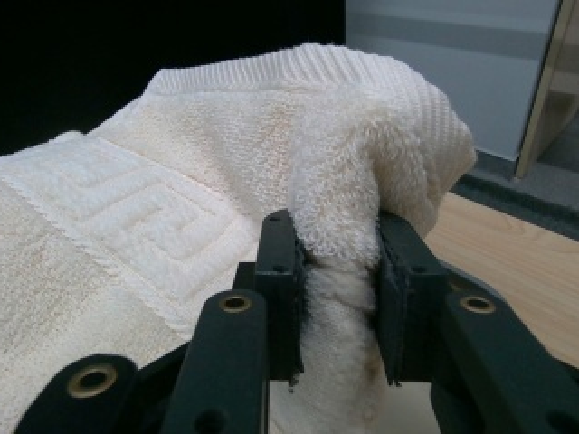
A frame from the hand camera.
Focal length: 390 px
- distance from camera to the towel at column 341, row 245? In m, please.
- 0.083 m.
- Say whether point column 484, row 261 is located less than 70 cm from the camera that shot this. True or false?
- True.
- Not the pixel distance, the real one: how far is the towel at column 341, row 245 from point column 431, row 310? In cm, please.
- 2.2 cm.
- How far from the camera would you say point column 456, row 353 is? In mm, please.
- 63 mm.
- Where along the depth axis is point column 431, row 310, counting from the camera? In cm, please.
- 7.3 cm.
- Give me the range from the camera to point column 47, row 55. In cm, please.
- 69.7 cm.
